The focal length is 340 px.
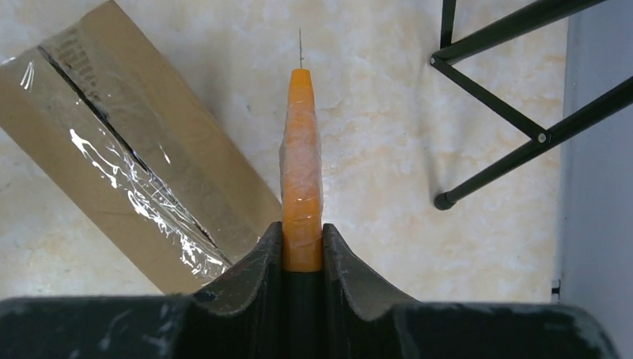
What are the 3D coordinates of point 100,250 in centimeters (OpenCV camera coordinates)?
(-20.3, 6.7, 31.7)

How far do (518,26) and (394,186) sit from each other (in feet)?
0.604

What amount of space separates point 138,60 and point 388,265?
30.9 centimetres

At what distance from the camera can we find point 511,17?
0.262 metres

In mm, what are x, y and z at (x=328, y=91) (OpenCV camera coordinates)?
(13, -90, 352)

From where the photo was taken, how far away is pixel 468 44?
0.312 metres

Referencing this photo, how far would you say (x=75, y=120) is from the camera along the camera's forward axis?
193 mm

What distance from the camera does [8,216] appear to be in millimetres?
298

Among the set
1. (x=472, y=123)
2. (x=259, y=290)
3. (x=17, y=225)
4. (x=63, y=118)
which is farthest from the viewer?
(x=472, y=123)

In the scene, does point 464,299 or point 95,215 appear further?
point 464,299

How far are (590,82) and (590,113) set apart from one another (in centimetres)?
28.7

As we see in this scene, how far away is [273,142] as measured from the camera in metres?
0.344

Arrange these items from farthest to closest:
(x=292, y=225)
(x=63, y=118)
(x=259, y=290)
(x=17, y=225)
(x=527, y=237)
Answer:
(x=527, y=237) > (x=17, y=225) > (x=63, y=118) > (x=292, y=225) > (x=259, y=290)

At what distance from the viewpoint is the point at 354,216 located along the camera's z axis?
1.212 ft

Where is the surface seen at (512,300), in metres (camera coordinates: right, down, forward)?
(0.245, 0.151, 0.424)

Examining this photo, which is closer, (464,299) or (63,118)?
(63,118)

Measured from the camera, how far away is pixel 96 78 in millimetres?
195

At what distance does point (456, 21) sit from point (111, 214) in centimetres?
38.2

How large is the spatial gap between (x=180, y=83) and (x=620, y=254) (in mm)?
520

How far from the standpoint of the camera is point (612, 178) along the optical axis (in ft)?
1.357

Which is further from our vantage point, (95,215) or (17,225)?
(17,225)

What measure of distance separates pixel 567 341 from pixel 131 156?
8.52 inches

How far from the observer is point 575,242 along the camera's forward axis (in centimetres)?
44.2
